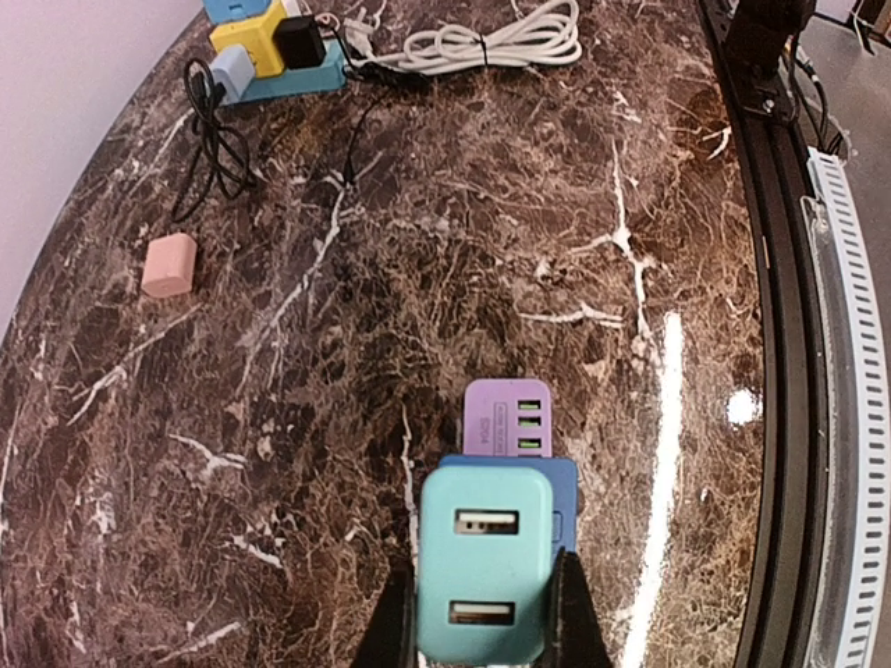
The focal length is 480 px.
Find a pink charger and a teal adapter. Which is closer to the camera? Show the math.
Pink charger: pixel (506, 409), depth ≈ 26.3 cm
Teal adapter: pixel (483, 543), depth ≈ 8.2 cm
Comparison: 8.2 < 26.3
Closer: teal adapter
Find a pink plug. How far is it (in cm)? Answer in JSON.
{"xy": [169, 272], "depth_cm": 33.5}
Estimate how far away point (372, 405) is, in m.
0.304
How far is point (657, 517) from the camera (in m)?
0.255
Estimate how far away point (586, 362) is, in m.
0.297
